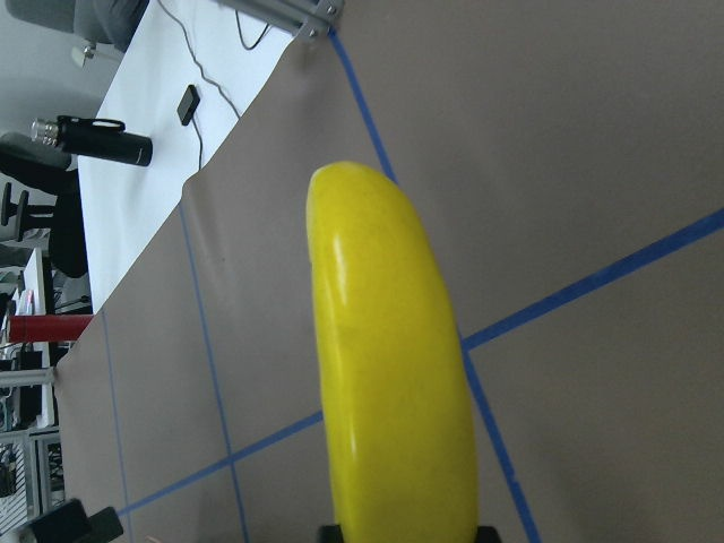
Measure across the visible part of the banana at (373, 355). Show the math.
Physical span ≈ 3.4 cm
Edges: (318, 361), (460, 346)
Span in pixels = √((460 − 318)² + (361 − 346)²) = 143 px
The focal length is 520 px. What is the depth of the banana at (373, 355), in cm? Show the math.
Depth = focal length × physical span / span in pixels = 520 × 3.4 / 143 = 12.4 cm
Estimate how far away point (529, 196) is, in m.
0.388
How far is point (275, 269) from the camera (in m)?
0.640
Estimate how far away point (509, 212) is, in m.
0.400
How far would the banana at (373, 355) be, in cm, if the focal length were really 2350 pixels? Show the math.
Depth = focal length × physical span / span in pixels = 2350 × 3.4 / 143 = 55.9 cm
